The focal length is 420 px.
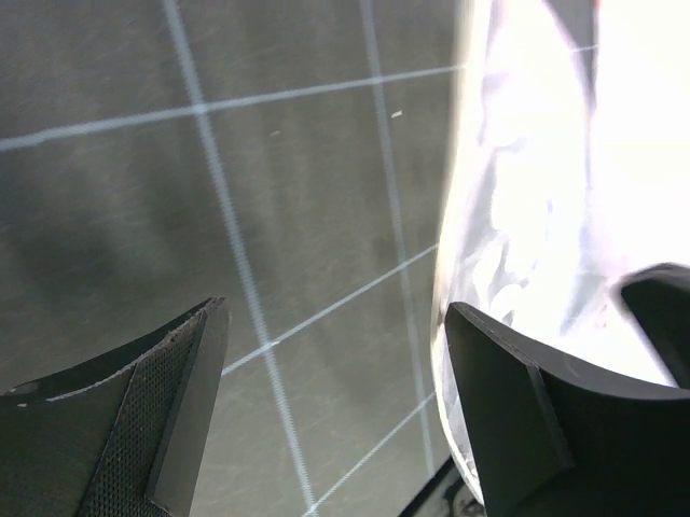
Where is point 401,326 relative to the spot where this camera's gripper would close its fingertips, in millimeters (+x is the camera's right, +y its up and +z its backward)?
(39, -24, -121)

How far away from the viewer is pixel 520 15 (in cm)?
32.0

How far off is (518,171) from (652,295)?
0.864 feet

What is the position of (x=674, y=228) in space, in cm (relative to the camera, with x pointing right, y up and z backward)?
(39.6, 3.9, -50.5)

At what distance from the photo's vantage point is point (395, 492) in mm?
292

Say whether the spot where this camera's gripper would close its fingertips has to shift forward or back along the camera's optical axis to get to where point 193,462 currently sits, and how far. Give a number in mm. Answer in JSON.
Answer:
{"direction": "back", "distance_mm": 35}

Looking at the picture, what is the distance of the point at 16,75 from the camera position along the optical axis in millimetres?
124

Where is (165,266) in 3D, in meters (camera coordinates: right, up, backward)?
(-0.069, -0.002, -0.162)

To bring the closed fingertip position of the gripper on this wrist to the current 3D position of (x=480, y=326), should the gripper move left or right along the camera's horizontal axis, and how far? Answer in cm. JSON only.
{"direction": "right", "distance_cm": 4.0}

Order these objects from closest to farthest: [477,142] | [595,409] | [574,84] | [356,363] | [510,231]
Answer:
[595,409] < [356,363] < [477,142] < [510,231] < [574,84]

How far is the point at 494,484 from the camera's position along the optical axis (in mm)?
104

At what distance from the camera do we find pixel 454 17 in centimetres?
26.4

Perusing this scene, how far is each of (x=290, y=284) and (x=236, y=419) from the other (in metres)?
0.067

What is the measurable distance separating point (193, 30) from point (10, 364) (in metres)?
0.131

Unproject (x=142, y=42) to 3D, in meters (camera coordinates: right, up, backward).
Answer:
(-0.071, 0.076, -0.146)

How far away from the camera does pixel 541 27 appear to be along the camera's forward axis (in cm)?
34.8

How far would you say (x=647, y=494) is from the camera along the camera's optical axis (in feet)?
0.188

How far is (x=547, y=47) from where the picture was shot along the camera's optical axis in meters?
0.360

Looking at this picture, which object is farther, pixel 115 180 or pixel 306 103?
pixel 306 103

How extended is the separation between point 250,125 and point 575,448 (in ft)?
0.528

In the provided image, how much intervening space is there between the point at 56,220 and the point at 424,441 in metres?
0.272

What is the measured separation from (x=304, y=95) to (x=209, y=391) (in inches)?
5.35

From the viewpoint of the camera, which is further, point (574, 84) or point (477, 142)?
point (574, 84)

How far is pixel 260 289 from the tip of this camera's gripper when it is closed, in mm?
57

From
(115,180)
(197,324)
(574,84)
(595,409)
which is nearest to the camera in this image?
(595,409)

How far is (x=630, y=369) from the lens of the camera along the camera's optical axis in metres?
0.595
